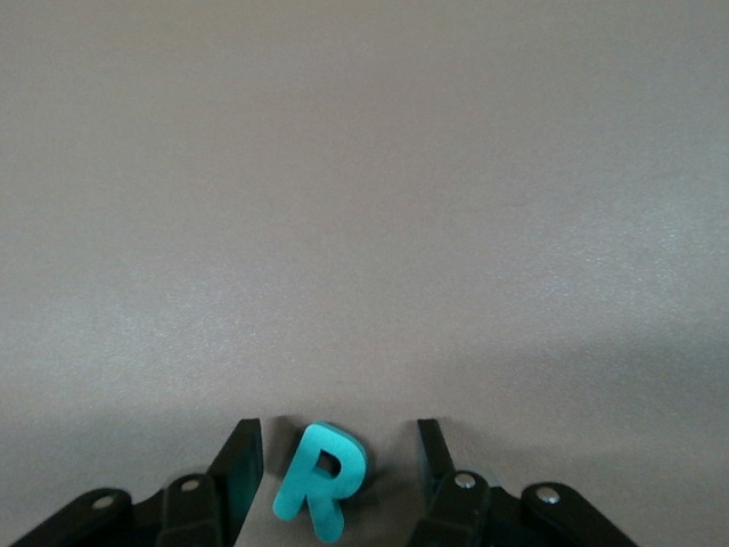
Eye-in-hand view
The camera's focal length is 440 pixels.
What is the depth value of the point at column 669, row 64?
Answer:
Approximately 171 mm
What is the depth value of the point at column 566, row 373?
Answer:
Approximately 156 mm
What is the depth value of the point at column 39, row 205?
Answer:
Approximately 196 mm
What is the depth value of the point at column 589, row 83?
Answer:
Approximately 174 mm
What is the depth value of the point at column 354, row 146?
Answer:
Approximately 182 mm
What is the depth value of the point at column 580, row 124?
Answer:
Approximately 171 mm
